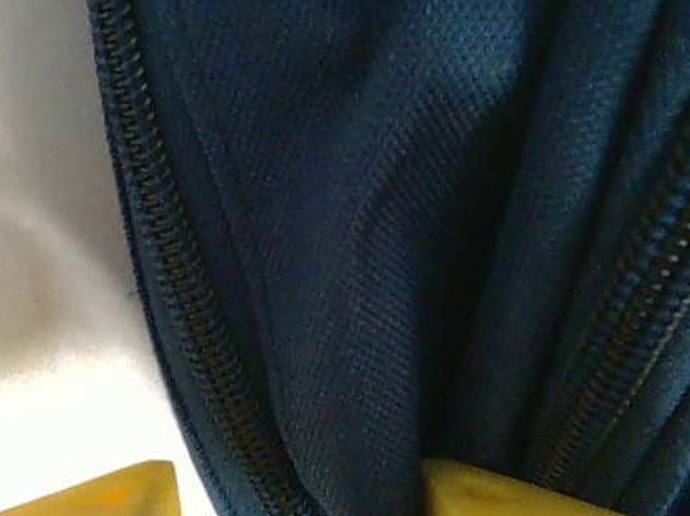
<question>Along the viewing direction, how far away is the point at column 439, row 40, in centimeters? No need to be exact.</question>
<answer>Approx. 7 cm</answer>
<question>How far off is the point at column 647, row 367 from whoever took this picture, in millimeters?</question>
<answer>Approx. 76 mm</answer>
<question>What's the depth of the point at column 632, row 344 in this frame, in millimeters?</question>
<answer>Approx. 76 mm</answer>
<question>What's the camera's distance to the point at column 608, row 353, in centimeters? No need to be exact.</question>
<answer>Approx. 8 cm</answer>
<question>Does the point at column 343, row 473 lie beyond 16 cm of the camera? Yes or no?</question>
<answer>No</answer>
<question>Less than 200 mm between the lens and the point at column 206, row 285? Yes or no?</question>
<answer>Yes</answer>
